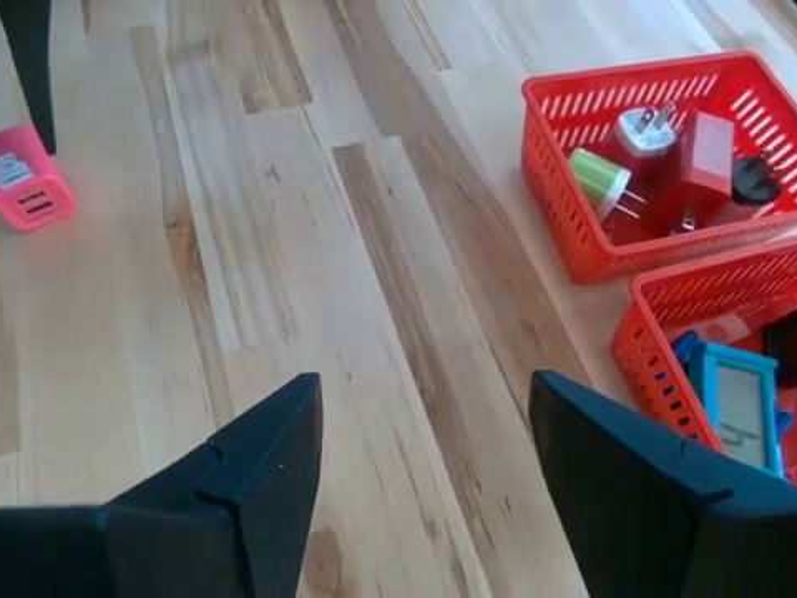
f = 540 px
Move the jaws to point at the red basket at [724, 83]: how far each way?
right 19.6 cm; up 6.3 cm
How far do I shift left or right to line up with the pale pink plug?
left 19.2 cm
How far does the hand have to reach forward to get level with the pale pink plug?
17.8 cm
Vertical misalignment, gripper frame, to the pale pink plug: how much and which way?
up 0.6 cm
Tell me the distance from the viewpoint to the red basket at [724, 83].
32.5 cm
